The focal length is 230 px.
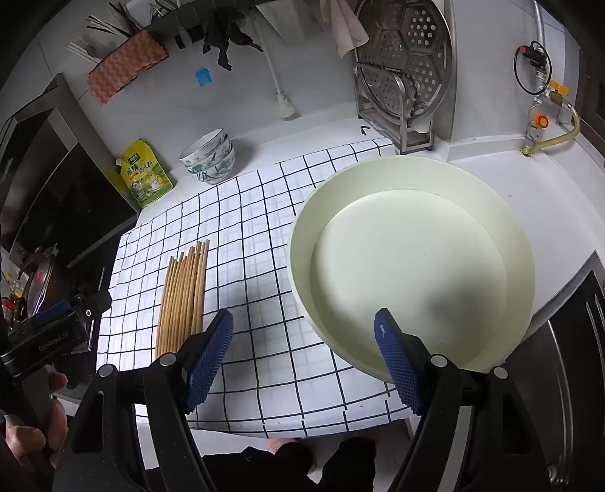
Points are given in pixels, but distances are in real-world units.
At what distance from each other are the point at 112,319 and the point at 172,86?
20.83 inches

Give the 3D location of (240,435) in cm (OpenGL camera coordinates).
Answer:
(-7.6, -21.3, -21.2)

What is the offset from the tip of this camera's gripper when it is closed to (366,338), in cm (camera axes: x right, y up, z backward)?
(6.5, -4.7, -9.6)

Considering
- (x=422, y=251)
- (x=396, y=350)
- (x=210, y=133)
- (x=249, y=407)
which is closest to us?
(x=396, y=350)

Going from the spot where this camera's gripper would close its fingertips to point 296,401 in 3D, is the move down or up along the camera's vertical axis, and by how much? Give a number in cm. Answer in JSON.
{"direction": "down", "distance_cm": 12.0}

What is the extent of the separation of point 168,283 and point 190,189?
27.3 cm

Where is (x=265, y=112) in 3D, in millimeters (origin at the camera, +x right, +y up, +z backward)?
(-93, 357, -484)

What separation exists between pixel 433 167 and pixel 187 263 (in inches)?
16.57

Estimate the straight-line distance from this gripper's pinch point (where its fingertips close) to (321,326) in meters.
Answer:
0.086

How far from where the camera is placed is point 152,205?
1.754 feet

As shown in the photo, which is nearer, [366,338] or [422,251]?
[366,338]

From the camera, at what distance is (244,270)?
340 mm

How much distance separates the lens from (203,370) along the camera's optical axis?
7.7 centimetres

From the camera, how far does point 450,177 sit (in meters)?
0.267

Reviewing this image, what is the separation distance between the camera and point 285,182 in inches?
16.62

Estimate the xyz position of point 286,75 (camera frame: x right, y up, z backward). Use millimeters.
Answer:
(-40, 423, -416)

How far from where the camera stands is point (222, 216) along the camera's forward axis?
41.7 cm

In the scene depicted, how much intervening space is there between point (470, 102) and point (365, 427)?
53.4cm

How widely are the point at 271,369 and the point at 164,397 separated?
215 mm

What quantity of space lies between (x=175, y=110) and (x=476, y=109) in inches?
26.01

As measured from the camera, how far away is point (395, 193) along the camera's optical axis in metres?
0.318

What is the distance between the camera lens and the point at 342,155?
0.402m

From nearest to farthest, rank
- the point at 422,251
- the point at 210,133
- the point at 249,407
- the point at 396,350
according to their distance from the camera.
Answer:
the point at 396,350, the point at 249,407, the point at 422,251, the point at 210,133

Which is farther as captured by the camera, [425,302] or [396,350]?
[425,302]

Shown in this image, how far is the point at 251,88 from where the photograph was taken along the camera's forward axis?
0.427 metres

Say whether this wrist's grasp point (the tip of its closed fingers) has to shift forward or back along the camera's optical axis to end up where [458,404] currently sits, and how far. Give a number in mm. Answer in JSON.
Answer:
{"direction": "back", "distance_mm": 80}
